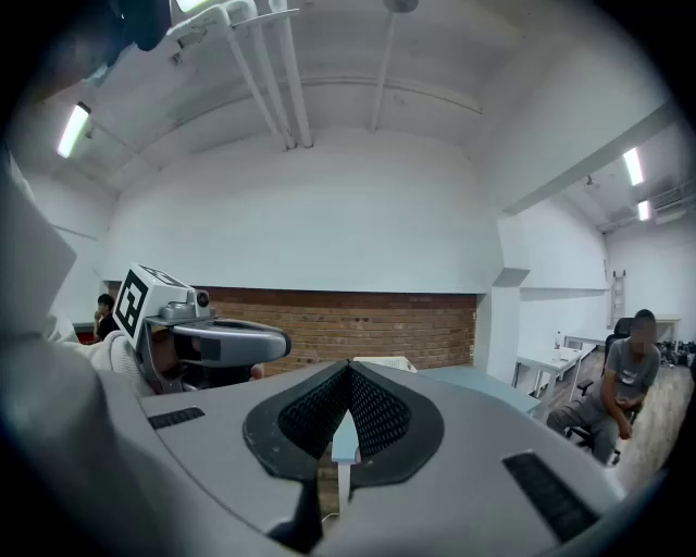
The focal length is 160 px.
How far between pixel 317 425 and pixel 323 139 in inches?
75.79

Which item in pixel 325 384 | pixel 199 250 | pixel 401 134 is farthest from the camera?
pixel 401 134

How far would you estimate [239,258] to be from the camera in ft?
3.874

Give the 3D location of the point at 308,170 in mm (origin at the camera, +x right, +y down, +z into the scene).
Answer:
(-357, -981, 1266)

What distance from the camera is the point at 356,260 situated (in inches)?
47.21

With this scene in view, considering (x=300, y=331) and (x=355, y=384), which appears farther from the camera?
(x=300, y=331)

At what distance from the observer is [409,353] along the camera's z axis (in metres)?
1.277

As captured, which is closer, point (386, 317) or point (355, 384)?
point (355, 384)

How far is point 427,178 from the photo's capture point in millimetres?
1286

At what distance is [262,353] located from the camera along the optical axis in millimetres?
129

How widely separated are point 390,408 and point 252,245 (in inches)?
55.98

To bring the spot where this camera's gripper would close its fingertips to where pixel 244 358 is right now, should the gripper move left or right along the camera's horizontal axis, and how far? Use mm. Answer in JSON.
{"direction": "left", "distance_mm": 84}

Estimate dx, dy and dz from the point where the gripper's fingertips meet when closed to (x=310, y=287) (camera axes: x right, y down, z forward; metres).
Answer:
(-0.271, -0.007, 1.065)

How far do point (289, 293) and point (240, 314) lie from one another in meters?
0.503

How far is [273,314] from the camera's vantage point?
4.218 feet

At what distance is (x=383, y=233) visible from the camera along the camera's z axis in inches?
48.18

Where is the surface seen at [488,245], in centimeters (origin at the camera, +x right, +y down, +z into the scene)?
(121.6, -31.4, 115.8)

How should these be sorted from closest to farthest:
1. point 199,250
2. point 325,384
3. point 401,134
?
1. point 325,384
2. point 199,250
3. point 401,134

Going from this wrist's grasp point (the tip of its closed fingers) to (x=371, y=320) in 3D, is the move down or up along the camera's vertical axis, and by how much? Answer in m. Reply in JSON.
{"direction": "down", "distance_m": 0.262}

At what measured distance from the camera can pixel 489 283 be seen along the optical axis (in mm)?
1160

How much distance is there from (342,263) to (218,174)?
1.635 meters

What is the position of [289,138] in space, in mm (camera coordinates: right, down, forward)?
(-535, -1297, 1167)

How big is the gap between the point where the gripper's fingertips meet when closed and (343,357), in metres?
1.290

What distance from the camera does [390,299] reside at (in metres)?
1.318

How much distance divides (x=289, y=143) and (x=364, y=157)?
0.722 m

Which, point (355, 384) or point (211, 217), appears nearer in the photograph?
point (355, 384)

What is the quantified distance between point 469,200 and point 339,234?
129.7cm
